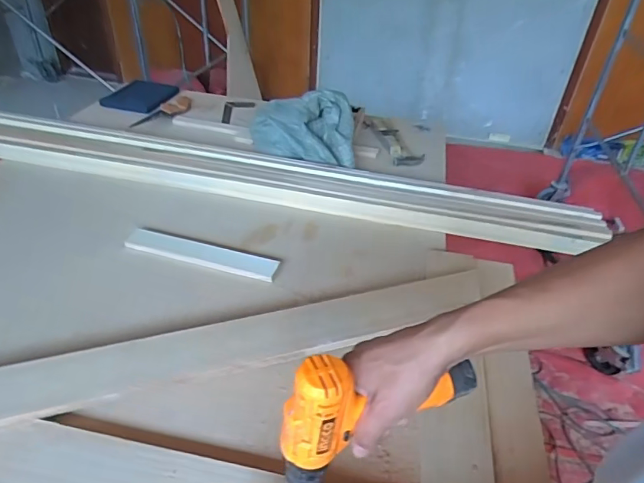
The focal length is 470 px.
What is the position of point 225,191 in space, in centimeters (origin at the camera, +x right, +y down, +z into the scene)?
(-24.6, -12.8, 118.8)

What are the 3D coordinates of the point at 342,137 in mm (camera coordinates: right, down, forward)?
(54, -282, 1268)

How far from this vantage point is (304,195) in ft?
3.784

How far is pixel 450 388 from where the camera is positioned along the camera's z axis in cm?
46.9

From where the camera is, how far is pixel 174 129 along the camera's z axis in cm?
141.9

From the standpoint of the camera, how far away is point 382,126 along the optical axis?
5.055 ft

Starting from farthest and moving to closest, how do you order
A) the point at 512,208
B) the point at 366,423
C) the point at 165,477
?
1. the point at 512,208
2. the point at 165,477
3. the point at 366,423

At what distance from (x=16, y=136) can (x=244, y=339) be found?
95.8 centimetres

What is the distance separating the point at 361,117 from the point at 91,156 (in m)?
0.843

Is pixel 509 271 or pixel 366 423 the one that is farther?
pixel 509 271

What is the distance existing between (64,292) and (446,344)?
2.603ft

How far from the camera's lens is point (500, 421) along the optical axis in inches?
28.68

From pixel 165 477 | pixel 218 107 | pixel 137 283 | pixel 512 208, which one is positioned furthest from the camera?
pixel 218 107

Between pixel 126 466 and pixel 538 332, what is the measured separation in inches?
21.95

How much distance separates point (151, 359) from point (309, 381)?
1.415ft

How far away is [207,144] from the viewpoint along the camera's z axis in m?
1.350

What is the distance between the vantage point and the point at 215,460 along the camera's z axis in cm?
65.2

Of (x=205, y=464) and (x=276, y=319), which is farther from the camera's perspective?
(x=276, y=319)

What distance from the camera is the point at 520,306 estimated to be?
414 millimetres

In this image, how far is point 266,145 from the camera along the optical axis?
1.318 m

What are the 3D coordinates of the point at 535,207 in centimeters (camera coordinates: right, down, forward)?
(51.3, -8.2, 111.3)

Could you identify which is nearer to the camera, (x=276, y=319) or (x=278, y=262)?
(x=276, y=319)

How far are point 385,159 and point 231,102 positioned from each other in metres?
0.600
